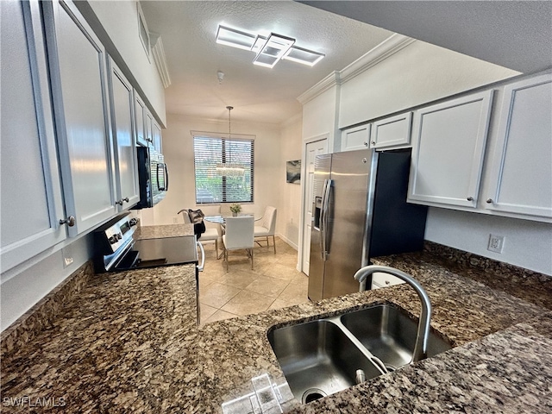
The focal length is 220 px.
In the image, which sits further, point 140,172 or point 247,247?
point 247,247

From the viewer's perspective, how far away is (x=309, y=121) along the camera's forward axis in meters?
3.25

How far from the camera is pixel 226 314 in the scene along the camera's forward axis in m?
2.46

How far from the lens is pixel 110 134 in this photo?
1038 millimetres

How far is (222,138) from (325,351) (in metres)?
4.74

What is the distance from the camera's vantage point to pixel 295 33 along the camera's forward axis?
1.87 metres

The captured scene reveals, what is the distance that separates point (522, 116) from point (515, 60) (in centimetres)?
29

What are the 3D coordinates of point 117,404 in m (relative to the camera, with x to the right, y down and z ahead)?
(-0.41, 0.51, 0.56)

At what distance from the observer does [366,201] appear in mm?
1723

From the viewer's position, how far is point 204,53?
7.27ft

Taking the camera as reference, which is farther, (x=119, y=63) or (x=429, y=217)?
(x=429, y=217)

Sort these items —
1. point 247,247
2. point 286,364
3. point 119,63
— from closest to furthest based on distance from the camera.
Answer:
point 286,364, point 119,63, point 247,247

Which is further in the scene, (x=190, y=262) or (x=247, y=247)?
(x=247, y=247)

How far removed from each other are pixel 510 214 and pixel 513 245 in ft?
1.27

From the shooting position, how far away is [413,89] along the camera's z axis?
1.81 metres

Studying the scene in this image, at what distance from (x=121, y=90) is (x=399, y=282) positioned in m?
2.20

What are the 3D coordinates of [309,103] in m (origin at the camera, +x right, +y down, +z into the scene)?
(0.50, -1.54, 3.23)

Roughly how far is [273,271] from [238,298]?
94 centimetres

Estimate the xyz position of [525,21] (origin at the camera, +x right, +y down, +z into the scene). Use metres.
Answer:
(0.89, -0.67, 0.77)

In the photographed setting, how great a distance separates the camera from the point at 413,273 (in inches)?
58.2

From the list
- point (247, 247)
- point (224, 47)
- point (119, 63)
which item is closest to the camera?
point (119, 63)

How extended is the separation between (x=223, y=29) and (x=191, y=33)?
0.30 meters

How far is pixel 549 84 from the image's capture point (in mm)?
1052
